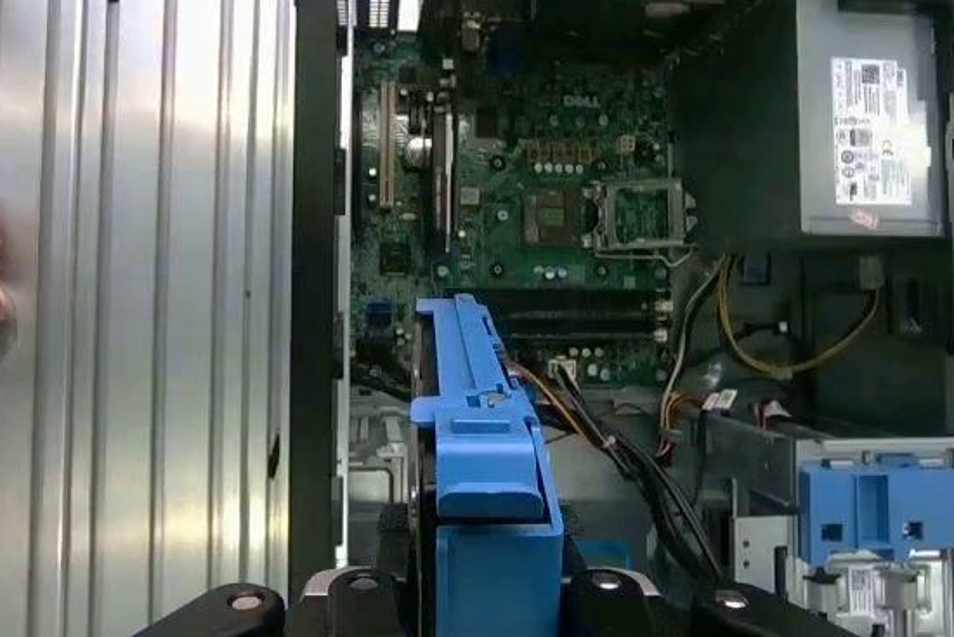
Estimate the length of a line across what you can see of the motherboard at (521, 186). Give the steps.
Physical size ~ 20.2 cm
Edge pixels: (513, 355), (527, 69)
Size in the image = sqrt((527 - 513)**2 + (355 - 69)**2) = 286 px
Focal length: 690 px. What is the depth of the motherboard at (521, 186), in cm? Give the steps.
Depth = focal length * physical size / size in the image = 690 * 20.2 / 286 = 48.7 cm
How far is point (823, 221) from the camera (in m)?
0.354
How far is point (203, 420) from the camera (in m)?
0.478
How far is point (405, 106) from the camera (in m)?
0.476
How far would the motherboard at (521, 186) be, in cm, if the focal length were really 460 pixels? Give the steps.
Depth = focal length * physical size / size in the image = 460 * 20.2 / 286 = 32.5 cm
